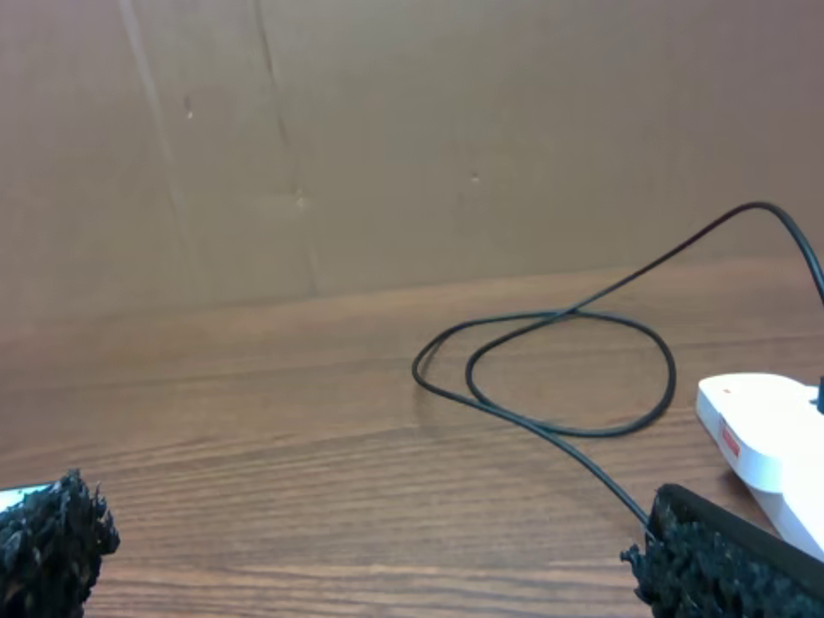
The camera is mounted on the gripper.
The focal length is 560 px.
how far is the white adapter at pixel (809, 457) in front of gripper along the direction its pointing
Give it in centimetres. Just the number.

14

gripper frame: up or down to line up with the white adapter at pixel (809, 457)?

down

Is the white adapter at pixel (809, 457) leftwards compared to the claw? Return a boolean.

false

